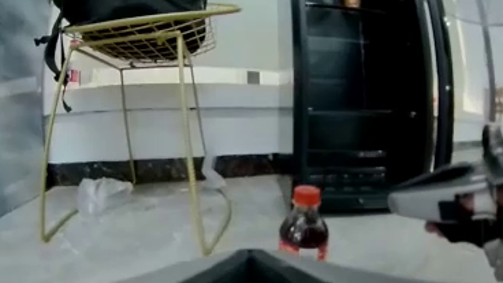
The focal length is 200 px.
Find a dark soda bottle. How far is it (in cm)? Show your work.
Position in the image: (302, 230)
Opposite edges: (285, 218), (326, 224)
Size in the image = √((326 - 285)² + (224 - 218)²) = 41 px
Real size ≈ 4.7 cm
Distance from the camera = focal length · real size / size in the image = 200 · 4.7 / 41 = 22.9 cm
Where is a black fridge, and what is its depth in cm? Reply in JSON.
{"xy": [405, 43], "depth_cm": 46.0}
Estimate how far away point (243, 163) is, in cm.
85.6
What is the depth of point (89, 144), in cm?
70.0
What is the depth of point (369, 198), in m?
0.450
